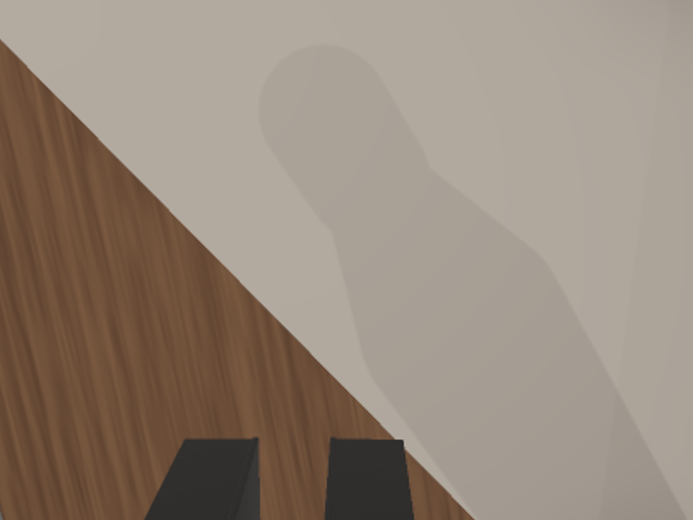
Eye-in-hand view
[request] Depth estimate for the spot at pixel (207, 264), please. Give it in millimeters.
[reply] Roughly 279 mm
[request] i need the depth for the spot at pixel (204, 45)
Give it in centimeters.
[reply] Roughly 26.7 cm
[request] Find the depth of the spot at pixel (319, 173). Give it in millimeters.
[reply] Roughly 273 mm
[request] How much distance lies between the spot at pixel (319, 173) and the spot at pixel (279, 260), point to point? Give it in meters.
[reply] Roughly 0.032 m
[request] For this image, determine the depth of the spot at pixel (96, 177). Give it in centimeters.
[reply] Roughly 27.5 cm
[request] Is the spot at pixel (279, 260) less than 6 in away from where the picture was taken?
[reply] No
